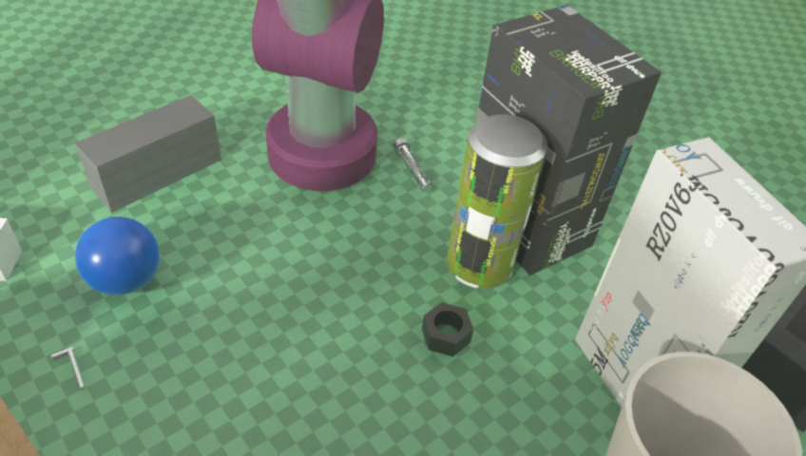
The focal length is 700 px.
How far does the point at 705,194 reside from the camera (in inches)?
14.29

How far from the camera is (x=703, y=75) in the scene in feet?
2.55

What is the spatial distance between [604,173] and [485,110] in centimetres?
9.9

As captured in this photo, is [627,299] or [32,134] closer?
[627,299]

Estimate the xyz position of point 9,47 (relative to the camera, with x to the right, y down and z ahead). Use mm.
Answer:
(-404, -186, 723)

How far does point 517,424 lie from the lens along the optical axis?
18.43 inches

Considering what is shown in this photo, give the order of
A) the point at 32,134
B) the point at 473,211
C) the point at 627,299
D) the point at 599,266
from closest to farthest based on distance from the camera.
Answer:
1. the point at 627,299
2. the point at 473,211
3. the point at 599,266
4. the point at 32,134

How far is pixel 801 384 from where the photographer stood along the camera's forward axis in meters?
0.46

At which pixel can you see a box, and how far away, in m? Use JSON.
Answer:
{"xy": [693, 267], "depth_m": 0.382}

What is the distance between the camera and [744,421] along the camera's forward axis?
1.253 ft

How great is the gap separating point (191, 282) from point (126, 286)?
0.168ft

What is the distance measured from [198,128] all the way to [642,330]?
0.38 m

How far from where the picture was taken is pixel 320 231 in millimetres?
576

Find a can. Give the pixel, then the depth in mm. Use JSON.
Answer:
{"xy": [494, 199], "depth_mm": 471}

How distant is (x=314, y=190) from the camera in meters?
0.60

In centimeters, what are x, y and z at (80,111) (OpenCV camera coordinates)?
(-30.3, -10.9, 66.0)

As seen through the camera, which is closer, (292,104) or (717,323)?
(717,323)

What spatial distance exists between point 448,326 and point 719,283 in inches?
8.14

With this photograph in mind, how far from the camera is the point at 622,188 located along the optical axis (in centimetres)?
63.8
